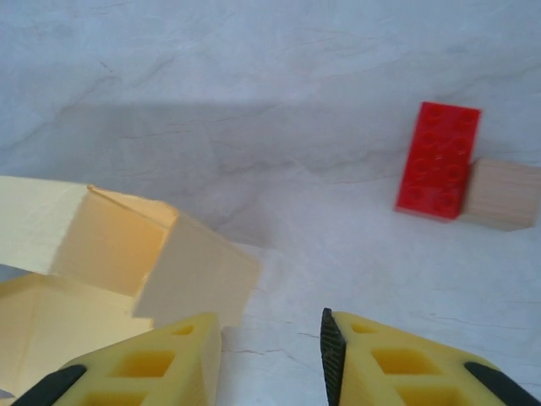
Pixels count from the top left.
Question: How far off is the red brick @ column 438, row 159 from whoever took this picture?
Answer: 18.2cm

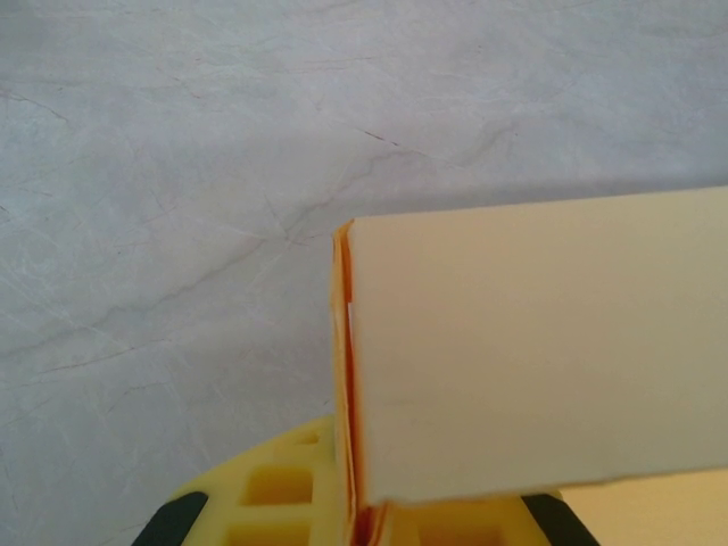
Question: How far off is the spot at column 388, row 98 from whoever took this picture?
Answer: 22.3cm

